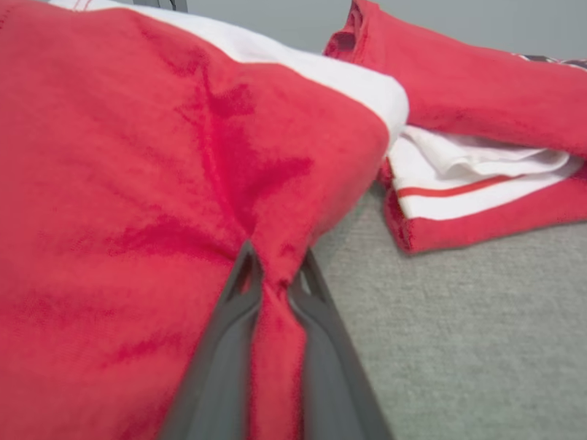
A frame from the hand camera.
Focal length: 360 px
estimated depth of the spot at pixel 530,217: 154 mm
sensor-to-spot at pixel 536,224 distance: 155 mm
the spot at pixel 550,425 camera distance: 101 mm
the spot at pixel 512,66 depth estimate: 200 mm
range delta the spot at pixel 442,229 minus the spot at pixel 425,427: 42 mm
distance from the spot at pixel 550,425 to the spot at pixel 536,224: 85 mm
